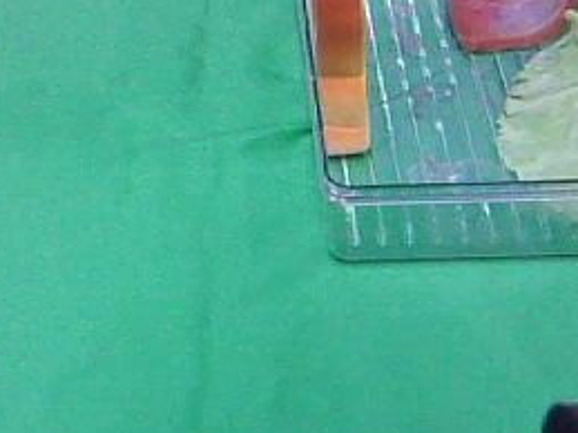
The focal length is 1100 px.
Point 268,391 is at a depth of 406 millimeters.
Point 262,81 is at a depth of 510 millimeters.
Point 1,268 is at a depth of 435 millimeters.
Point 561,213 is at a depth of 430 millimeters.
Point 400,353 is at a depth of 419 millimeters.
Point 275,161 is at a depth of 478 millimeters.
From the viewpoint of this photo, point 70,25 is 530 millimeters away.
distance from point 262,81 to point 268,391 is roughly 164 millimeters
